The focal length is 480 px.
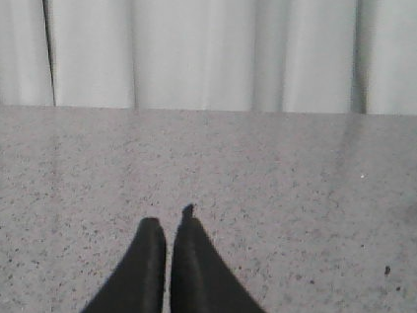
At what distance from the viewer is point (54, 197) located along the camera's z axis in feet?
1.336

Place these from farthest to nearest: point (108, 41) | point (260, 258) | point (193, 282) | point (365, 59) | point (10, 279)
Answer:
point (365, 59) > point (108, 41) > point (260, 258) > point (10, 279) > point (193, 282)

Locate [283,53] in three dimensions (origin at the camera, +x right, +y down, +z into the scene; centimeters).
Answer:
(9.9, -13.5, 64.0)

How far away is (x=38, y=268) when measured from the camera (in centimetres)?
31.8

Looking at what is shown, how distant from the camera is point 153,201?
0.410 m

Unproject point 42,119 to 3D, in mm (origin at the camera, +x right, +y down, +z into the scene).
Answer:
(-201, -45, 578)

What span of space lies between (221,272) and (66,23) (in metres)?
0.544

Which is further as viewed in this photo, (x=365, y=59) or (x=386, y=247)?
(x=365, y=59)

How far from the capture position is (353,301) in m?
0.314

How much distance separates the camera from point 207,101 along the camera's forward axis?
0.635 metres

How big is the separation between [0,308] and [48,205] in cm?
12.0

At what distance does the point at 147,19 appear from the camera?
0.613 m

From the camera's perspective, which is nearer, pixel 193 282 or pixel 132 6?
pixel 193 282

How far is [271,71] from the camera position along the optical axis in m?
0.655

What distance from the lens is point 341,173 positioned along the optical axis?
0.489m

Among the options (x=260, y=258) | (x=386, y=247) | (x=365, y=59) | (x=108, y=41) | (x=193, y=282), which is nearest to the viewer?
(x=193, y=282)

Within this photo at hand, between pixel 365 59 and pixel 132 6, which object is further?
pixel 365 59

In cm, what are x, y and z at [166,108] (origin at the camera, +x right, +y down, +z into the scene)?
(-5.6, -6.6, 65.8)

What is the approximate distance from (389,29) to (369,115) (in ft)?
0.375

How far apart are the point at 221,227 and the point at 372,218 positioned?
0.126 metres

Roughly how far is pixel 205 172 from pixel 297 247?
135mm

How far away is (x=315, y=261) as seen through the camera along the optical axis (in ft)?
1.148

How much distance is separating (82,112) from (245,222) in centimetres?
30.5
